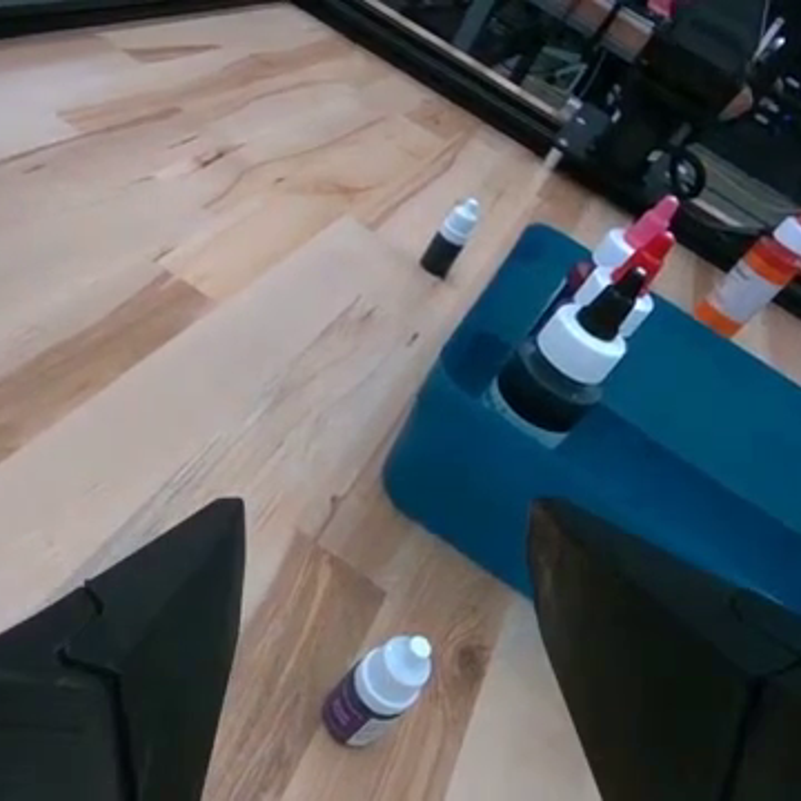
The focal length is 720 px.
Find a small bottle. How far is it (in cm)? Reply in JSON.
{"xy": [383, 684], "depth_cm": 19.7}
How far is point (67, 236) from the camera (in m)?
0.330
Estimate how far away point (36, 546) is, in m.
0.221
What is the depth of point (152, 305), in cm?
32.0
